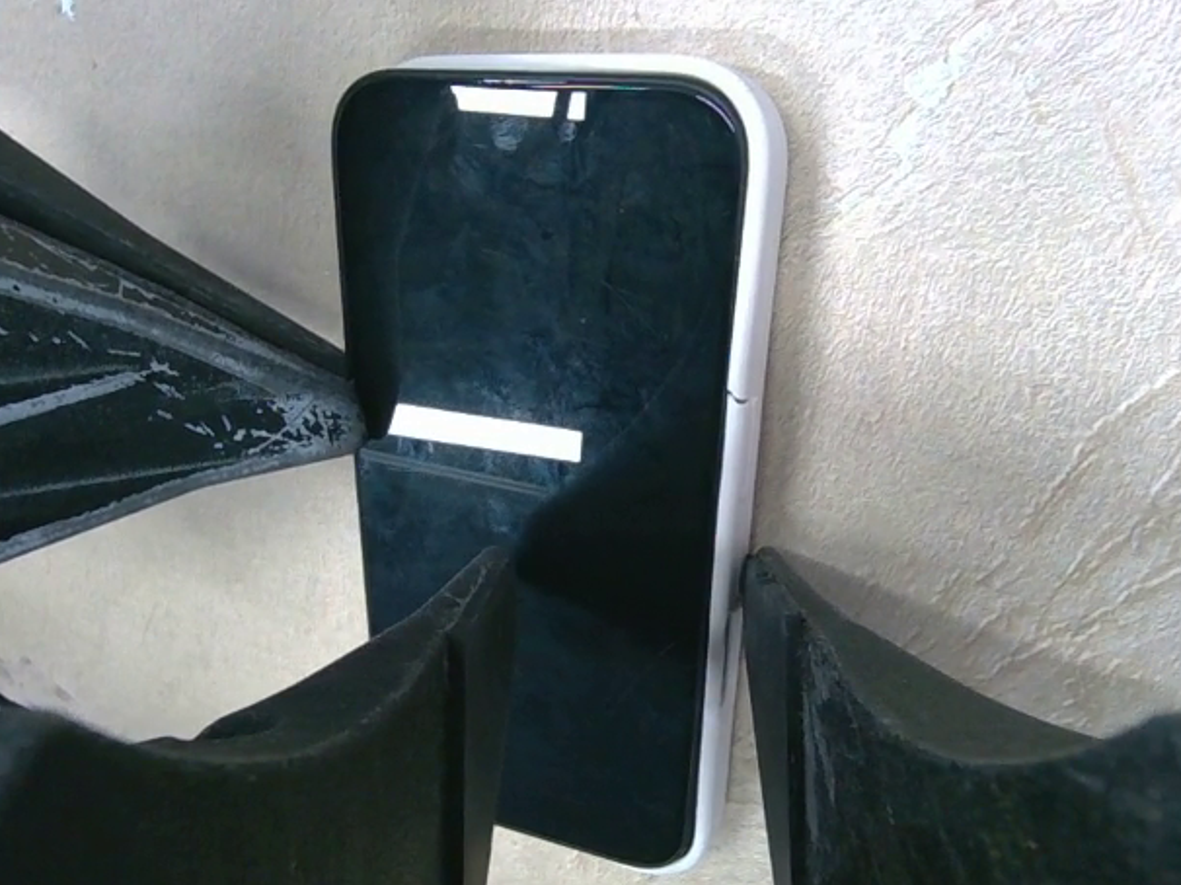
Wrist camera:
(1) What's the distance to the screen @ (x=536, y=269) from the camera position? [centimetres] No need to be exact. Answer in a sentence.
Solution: The depth of the screen @ (x=536, y=269) is 14 cm.
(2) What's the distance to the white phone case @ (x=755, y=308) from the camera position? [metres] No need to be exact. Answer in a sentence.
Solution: The camera is separated from the white phone case @ (x=755, y=308) by 0.13 m.
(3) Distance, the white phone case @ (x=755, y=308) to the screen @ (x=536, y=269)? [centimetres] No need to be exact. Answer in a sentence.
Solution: The 3D distance between the white phone case @ (x=755, y=308) and the screen @ (x=536, y=269) comes to 4 cm.
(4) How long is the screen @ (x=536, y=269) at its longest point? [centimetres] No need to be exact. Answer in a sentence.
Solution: The span of the screen @ (x=536, y=269) along its longest direction is 15 cm.
